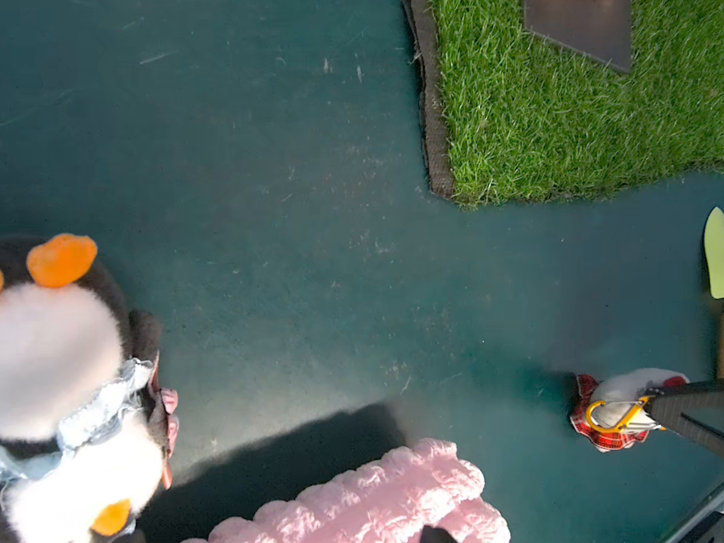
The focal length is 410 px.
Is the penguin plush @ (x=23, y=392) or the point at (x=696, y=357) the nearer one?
the penguin plush @ (x=23, y=392)
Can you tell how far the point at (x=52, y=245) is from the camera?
approx. 110 millimeters
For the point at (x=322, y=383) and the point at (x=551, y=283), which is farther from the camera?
the point at (x=551, y=283)
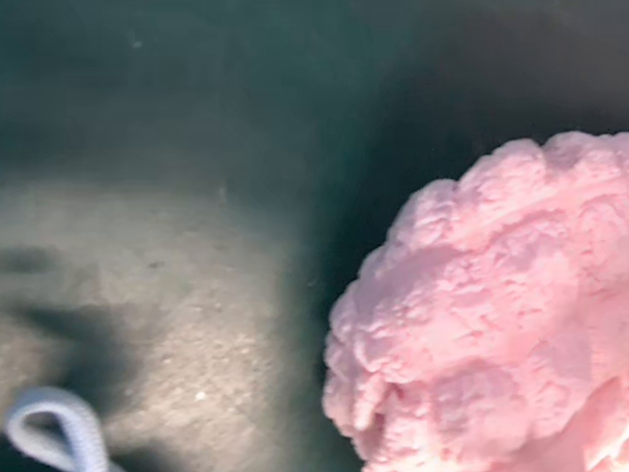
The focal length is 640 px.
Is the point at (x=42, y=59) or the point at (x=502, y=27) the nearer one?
the point at (x=42, y=59)
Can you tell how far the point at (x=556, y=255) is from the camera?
approx. 155 millimeters
